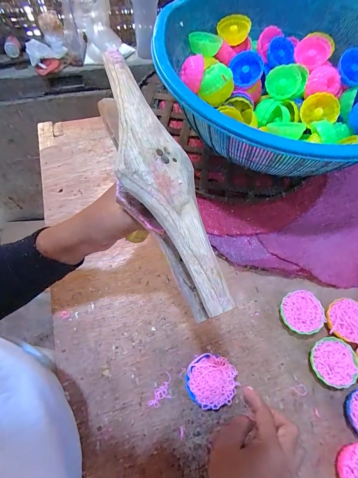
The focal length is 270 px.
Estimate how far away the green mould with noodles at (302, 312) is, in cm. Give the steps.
Endpoints: (279, 313), (324, 313)
True size ≈ 6.7 cm
Size in pixels = 324 − 279 = 45 px
Depth = focal length × true size ÷ size in pixels = 270 × 6.7 ÷ 45 = 40.2 cm
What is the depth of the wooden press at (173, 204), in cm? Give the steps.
Endpoints: (115, 50), (197, 321)
True size ≈ 26.5 cm
Size in pixels = √((197 − 115)² + (321 − 50)²) = 283 px
Depth = focal length × true size ÷ size in pixels = 270 × 26.5 ÷ 283 = 25.3 cm
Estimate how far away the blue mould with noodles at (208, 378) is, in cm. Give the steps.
Endpoints: (211, 353), (211, 410)
True size ≈ 7.6 cm
Size in pixels = 410 − 353 = 57 px
Depth = focal length × true size ÷ size in pixels = 270 × 7.6 ÷ 57 = 36.0 cm
